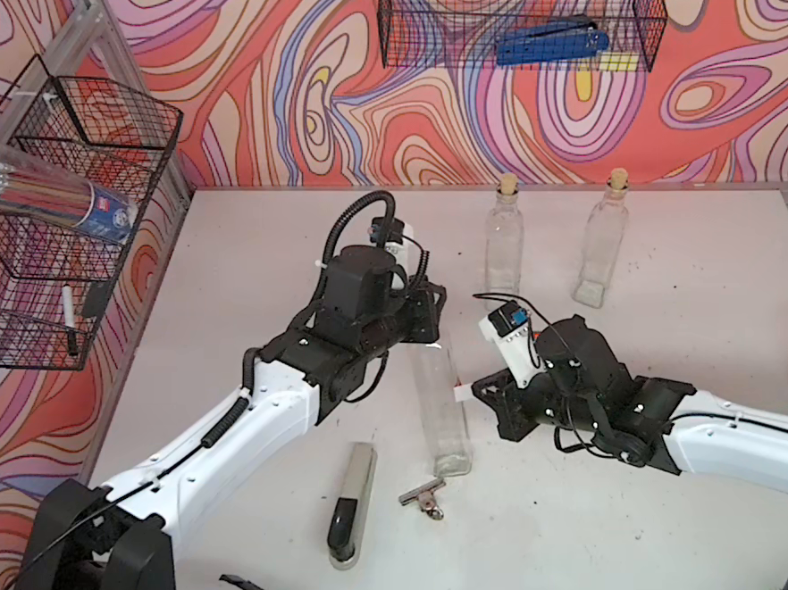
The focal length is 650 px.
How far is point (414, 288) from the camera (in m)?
0.749
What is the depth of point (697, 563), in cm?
83.1
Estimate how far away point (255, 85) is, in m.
1.093
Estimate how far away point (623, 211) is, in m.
0.928
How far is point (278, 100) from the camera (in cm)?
111.7
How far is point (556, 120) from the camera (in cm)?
116.6
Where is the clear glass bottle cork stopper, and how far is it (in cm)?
(504, 212), 90.2 cm
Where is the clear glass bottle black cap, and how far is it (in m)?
(431, 376), 0.830 m
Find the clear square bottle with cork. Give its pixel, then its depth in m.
(606, 238), 0.939 m
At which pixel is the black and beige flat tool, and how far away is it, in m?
(348, 514), 0.811 m
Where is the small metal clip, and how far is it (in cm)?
(424, 495), 85.8 cm
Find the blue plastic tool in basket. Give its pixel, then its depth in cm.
(574, 41), 91.6 cm
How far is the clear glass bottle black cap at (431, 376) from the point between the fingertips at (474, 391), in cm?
5.9
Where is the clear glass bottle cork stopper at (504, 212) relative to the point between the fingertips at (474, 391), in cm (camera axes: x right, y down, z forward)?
4.1, -23.0, 7.7
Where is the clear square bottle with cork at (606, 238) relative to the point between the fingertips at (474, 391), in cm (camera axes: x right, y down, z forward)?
18.9, -19.5, 11.3
